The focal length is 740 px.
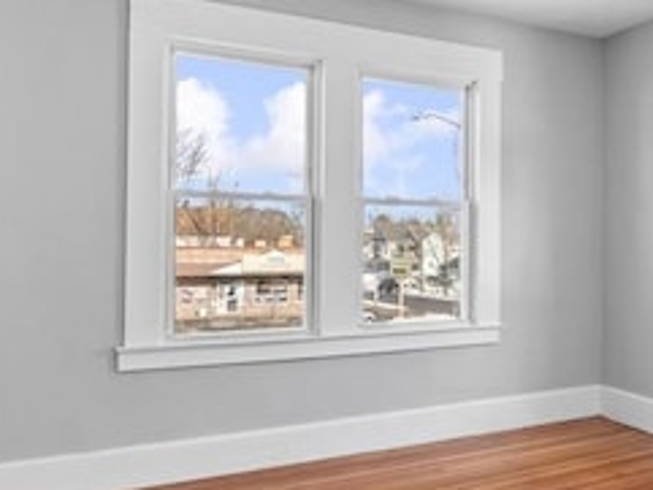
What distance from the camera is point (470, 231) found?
179 inches

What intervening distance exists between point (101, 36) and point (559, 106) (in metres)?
2.64

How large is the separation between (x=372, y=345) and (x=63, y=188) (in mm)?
1686

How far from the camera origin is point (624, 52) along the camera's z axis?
4555mm

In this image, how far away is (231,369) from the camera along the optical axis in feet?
13.2

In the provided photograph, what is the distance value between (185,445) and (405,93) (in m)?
2.24

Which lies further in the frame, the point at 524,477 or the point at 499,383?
the point at 499,383

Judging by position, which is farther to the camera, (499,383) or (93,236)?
(499,383)

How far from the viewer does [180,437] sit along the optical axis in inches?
155

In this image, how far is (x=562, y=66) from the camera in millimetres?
4678

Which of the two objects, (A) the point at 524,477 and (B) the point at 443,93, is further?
(B) the point at 443,93

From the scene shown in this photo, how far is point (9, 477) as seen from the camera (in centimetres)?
372

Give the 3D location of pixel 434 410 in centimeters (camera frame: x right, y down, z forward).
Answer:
(66, 98, 436)

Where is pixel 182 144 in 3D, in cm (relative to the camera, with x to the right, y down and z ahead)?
(-66, -50, 404)

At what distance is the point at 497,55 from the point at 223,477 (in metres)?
2.84

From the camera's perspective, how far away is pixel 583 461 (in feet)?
12.4

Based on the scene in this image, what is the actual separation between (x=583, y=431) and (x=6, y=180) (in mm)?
3315

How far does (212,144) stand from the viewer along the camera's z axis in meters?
4.08

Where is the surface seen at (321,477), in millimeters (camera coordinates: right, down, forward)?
(9, 1163, 3831)

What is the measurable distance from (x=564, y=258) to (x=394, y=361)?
1.36 m

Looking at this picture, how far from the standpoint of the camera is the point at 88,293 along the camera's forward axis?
152 inches
